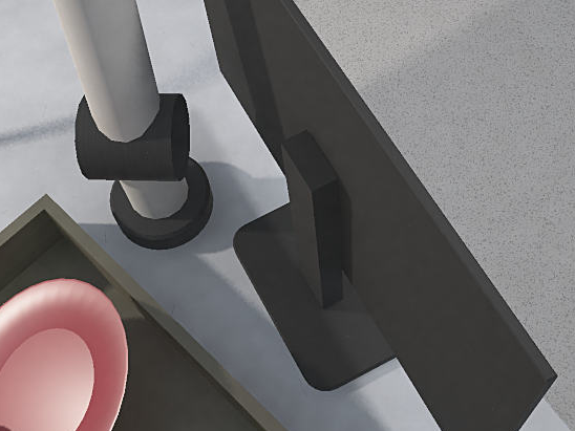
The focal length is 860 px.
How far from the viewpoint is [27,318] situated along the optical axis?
912mm

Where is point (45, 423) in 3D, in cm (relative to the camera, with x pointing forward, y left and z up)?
(84.5, 24.1, -20.7)

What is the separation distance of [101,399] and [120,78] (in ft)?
1.00

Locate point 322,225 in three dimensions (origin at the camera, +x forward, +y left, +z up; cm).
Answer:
(76.6, -3.1, -0.9)

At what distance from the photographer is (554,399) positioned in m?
1.53

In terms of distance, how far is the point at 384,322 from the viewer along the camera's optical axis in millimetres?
810

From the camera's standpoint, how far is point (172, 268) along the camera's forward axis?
98.8cm

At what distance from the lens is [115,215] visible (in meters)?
0.99

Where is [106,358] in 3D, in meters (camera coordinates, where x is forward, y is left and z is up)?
(0.835, 0.178, -0.140)

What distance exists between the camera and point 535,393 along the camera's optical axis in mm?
509

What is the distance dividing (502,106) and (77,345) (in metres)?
1.21

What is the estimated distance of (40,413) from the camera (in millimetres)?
853

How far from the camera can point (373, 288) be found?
0.79 m

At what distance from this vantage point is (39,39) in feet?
3.80

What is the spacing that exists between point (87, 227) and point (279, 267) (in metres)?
0.24
